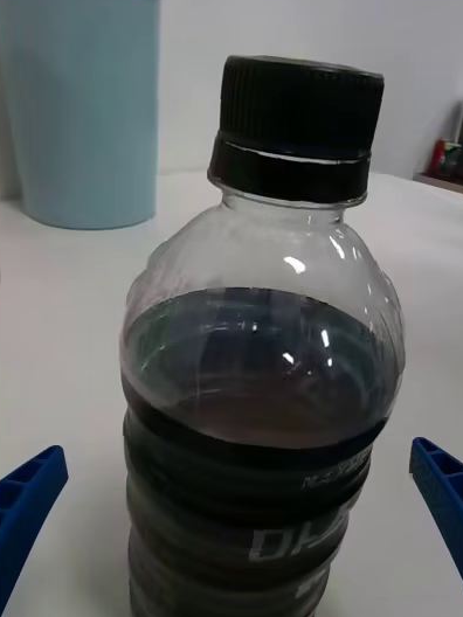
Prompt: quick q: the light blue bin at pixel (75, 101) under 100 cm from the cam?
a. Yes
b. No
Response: a

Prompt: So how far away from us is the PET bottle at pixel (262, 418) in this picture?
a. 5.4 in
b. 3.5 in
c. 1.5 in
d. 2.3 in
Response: b

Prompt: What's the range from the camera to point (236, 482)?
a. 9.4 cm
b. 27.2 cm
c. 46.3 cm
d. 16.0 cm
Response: a

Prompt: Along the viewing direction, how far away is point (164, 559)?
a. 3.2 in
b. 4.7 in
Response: b

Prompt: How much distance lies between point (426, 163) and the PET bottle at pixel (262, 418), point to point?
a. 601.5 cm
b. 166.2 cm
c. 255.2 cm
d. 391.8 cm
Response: b

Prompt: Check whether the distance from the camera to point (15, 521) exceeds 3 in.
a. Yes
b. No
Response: a

